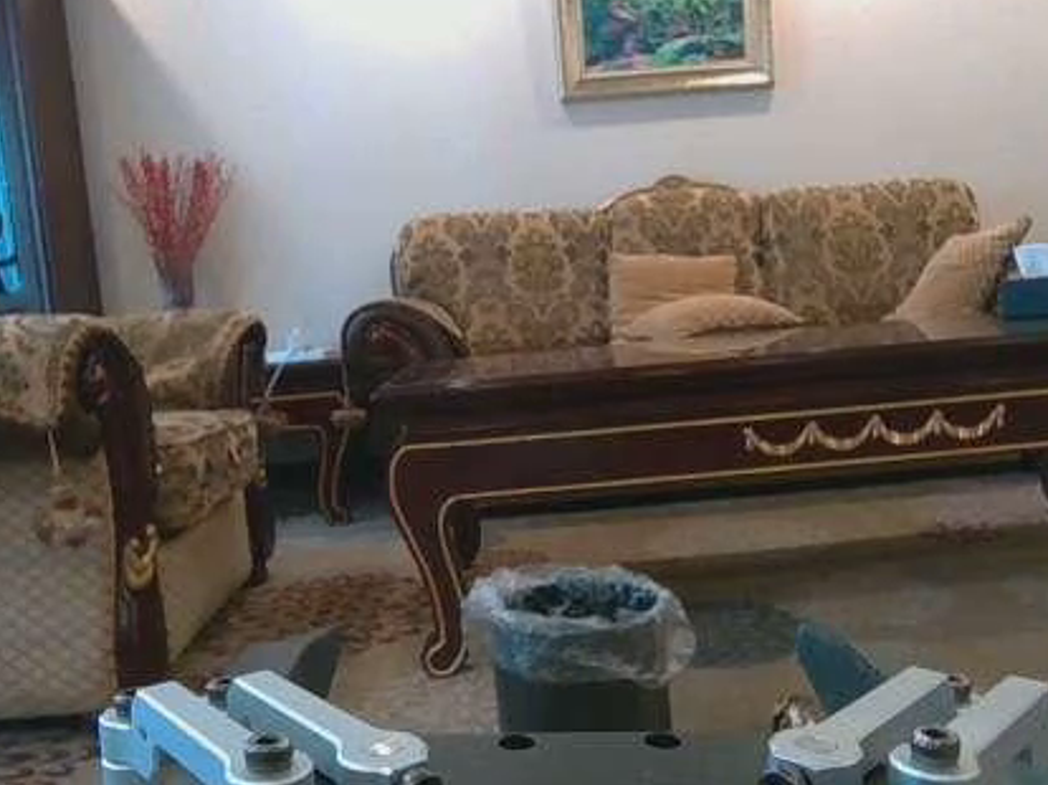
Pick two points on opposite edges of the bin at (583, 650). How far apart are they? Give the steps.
Physical size: about 27.3 cm
Edges: (482, 650), (694, 650)
Size in the image = 694 - 482 = 212 px
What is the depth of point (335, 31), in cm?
368.5
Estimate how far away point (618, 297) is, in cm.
341.1
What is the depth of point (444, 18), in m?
3.69
